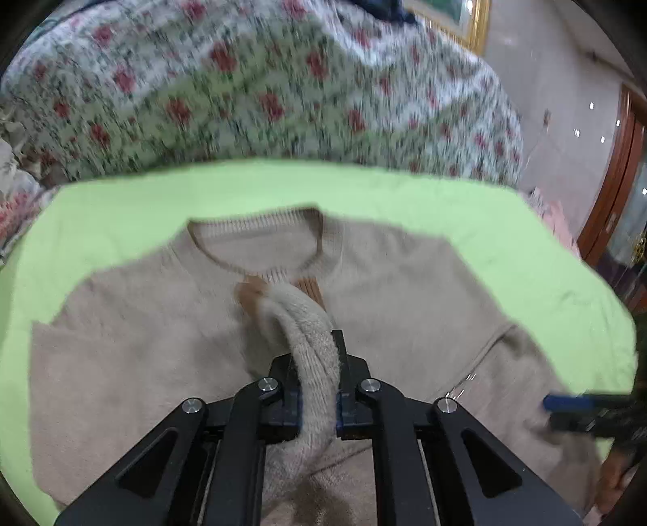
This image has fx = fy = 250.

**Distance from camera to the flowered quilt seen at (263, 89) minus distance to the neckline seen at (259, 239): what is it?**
1.6 inches.

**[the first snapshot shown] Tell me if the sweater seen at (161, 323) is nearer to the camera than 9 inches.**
Yep.

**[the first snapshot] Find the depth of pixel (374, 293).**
9.5 inches.

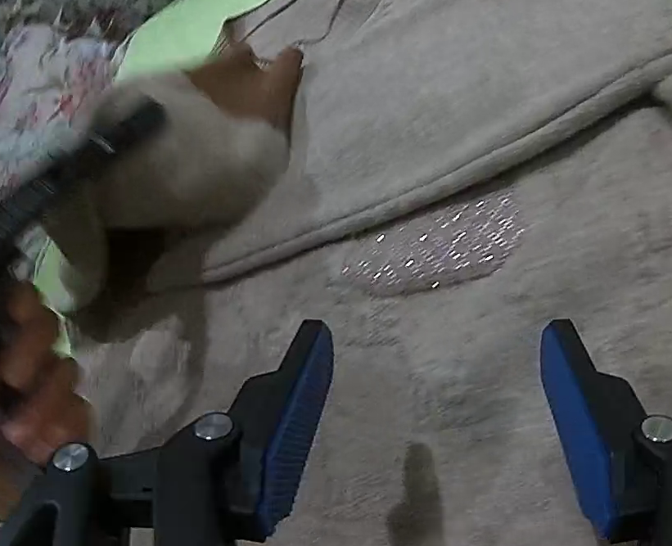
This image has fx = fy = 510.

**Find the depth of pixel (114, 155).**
8.6 inches.

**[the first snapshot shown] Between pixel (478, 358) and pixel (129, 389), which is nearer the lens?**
Pixel (129, 389).

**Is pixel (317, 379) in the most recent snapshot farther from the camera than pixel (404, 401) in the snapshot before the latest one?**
Yep.

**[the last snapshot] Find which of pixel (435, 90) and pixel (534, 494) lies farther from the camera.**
Pixel (435, 90).

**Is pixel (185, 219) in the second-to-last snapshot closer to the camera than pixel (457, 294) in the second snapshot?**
Nope.

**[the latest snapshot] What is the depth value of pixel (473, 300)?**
6.9 inches.

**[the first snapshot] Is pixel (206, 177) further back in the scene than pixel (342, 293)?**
Yep.

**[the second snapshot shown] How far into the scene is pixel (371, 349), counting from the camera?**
7.8 inches.

